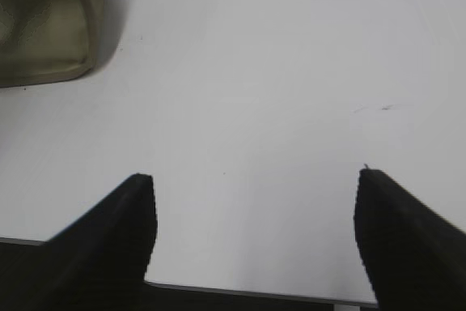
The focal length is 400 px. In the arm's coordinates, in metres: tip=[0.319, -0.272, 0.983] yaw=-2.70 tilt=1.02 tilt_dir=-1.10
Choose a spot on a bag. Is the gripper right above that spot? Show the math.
Bag: pixel (44, 14)
Spot straight below the gripper: (264, 300)
Gap right in the picture ≈ -0.187 m
Gap up in the picture ≈ 0.231 m
Picture right, in the arm's axes = (cos(yaw), sin(yaw)) = (cos(-2.70), sin(-2.70)) = (-0.904, -0.427)
Picture up, in the arm's axes = (-sin(yaw), cos(yaw)) = (0.427, -0.904)
Move = gap right × picture right + gap up × picture up = -0.187 × (-0.904, -0.427) + 0.231 × (0.427, -0.904) = (0.268, -0.129) m
New position = tip + move = (0.319, -0.272) + (0.268, -0.129) = (0.587, -0.401) m
Length of the move = √(0.268² + (-0.129)²) = 0.297 m
Lined up (within 0.02 m)? 0.297 ≥ 0.02, so no
